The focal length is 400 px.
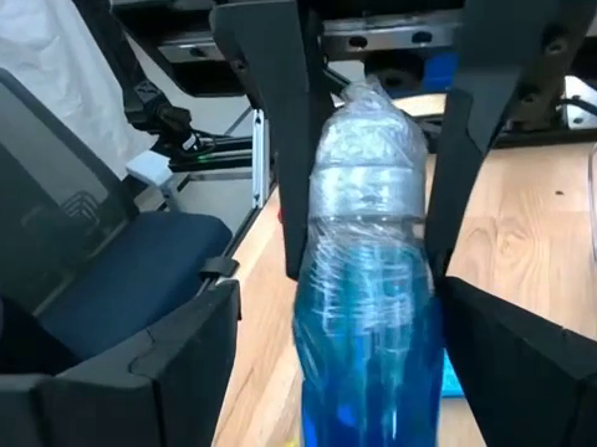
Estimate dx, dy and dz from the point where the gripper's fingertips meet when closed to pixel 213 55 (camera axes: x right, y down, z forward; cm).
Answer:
(-4.2, -8.3, 4.2)

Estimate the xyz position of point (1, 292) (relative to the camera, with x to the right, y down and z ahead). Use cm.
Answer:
(-76.5, 17.8, 102.0)

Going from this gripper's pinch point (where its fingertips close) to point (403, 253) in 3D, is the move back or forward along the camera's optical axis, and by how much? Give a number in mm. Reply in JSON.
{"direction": "back", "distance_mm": 20}

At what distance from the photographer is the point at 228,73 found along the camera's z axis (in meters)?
0.168

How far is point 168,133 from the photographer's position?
74.5 cm

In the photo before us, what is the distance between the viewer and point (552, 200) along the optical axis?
423 millimetres

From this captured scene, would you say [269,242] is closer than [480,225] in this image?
No

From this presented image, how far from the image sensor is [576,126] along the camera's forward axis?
462 mm

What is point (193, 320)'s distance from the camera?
7.8cm

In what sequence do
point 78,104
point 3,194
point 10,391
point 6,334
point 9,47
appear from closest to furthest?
point 10,391 → point 6,334 → point 3,194 → point 9,47 → point 78,104

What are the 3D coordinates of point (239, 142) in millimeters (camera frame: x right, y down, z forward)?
(-113, -155, 766)

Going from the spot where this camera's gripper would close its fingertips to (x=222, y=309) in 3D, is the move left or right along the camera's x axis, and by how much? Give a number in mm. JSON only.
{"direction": "left", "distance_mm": 27}

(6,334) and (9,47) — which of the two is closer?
(6,334)

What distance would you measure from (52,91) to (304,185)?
236.3cm

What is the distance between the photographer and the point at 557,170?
0.451 metres

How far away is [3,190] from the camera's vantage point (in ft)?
3.484

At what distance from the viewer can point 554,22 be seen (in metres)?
0.098

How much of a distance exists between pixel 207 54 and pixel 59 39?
243.6cm

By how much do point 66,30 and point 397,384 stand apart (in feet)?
8.528

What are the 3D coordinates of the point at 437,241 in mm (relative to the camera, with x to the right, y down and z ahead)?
(34, 4, 98)

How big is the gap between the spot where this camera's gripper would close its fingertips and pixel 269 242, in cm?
43.6

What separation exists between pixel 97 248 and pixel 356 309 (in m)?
1.324

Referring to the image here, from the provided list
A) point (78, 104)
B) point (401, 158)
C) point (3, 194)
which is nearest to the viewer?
point (401, 158)

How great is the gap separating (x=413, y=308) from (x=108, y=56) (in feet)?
2.363

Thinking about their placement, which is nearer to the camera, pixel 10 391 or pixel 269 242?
pixel 10 391

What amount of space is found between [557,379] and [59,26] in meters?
2.606

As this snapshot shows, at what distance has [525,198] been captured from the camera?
0.439 m
